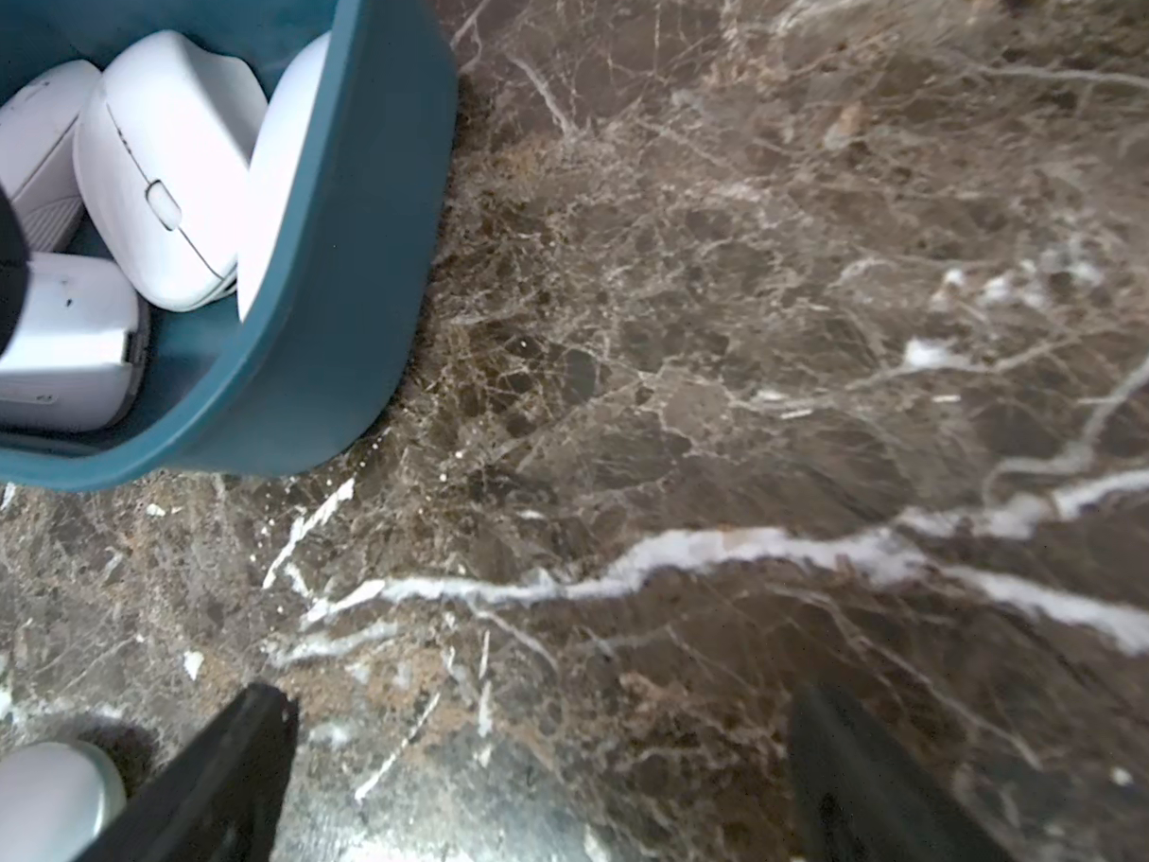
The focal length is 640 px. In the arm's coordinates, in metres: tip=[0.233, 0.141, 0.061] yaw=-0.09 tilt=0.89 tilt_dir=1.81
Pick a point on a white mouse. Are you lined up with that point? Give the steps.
White mouse: at (168, 126)
Where the gripper would land if lowered straight down: (620, 690)
Error right in the picture ≈ -0.129 m
Error up in the picture ≈ 0.148 m
Picture right, in the arm's axes = (cos(yaw), sin(yaw)) = (cos(-0.09), sin(-0.09)) = (0.996, -0.090)
Picture up, in the arm's axes = (-sin(yaw), cos(yaw)) = (0.090, 0.996)
Move = error right × picture right + error up × picture up = -0.129 × (0.996, -0.090) + 0.148 × (0.090, 0.996) = (-0.115, 0.159) m
New position = tip + move = (0.233, 0.141) + (-0.115, 0.159) = (0.118, 0.300) m
Length of the move = √((-0.115)² + 0.159²) = 0.196 m
Lined up (within 0.02 m)? 0.196 ≥ 0.02, so no
